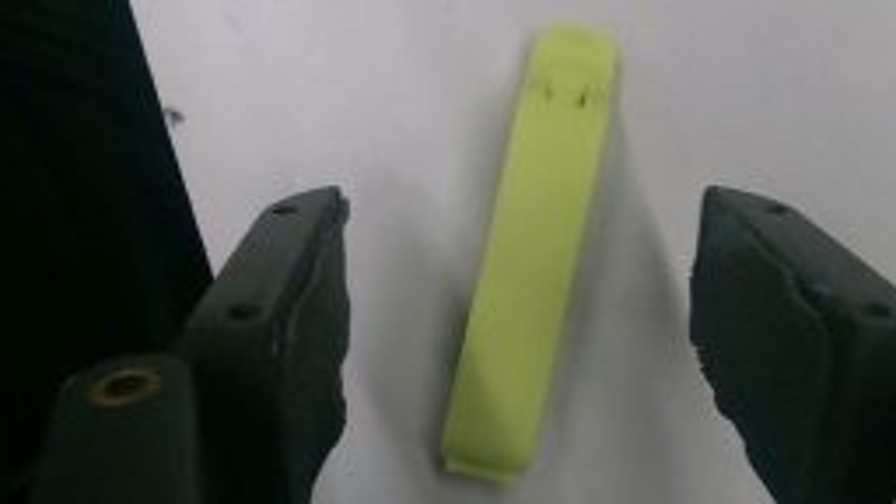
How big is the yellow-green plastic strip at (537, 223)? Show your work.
Physical size ≈ 6.8 cm
Opposite edges: (480, 477), (582, 30)
Size in pixels = sqrt((582 - 480)^2 + (477 - 30)^2) = 458 px
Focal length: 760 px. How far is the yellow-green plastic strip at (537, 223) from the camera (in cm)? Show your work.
Distance = focal length * physical size / size in pixels = 760 * 6.8 / 458 = 11.3 cm
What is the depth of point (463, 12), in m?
0.121
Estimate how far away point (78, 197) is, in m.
0.195
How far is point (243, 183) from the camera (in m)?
0.122
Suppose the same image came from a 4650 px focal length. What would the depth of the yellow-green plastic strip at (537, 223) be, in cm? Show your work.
Distance = focal length * physical size / size in pixels = 4650 * 6.8 / 458 = 69.0 cm
